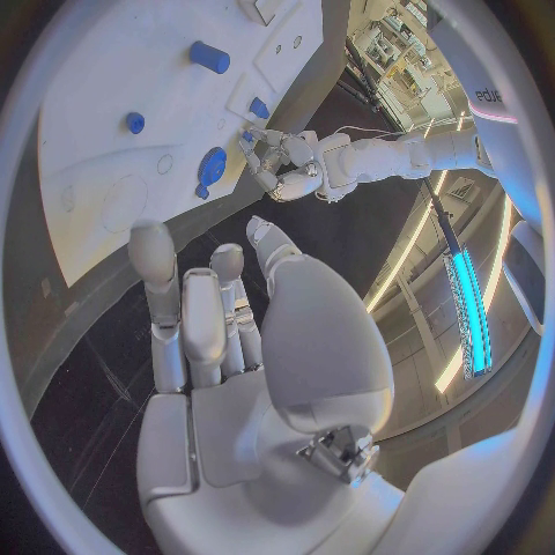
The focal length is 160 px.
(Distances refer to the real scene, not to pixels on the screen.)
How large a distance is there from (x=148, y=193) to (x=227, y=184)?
23.3 centimetres

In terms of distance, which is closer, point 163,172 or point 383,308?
point 163,172

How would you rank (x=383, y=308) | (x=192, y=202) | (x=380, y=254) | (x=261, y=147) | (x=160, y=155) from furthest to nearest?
(x=383, y=308)
(x=380, y=254)
(x=261, y=147)
(x=192, y=202)
(x=160, y=155)

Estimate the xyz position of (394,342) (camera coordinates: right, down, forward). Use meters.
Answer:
(1.992, 0.854, 1.993)

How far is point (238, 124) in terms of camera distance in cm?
22.9

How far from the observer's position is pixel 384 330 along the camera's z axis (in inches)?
88.10

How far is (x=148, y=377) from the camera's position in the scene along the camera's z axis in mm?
540

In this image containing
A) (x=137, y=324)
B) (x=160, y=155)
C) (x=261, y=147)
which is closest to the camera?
(x=160, y=155)

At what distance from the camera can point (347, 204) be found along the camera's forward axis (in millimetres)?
836

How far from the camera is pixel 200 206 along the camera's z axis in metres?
0.317

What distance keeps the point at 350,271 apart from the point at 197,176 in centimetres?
101.6

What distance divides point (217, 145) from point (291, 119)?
34.3cm

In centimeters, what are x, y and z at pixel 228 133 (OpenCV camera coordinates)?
(-7.7, -20.2, 22.5)

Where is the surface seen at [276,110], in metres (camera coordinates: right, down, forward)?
(0.012, -0.325, 0.298)

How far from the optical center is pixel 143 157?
12.0 centimetres

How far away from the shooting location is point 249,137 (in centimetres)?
25.7

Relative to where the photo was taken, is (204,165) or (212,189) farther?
(212,189)

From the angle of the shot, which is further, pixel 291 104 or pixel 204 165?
pixel 291 104

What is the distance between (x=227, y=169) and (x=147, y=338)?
0.718 meters

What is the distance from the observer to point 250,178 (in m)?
0.489

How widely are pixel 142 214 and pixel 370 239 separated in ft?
3.623

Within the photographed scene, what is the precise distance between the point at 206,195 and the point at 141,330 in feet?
2.193

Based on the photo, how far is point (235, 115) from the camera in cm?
20.2
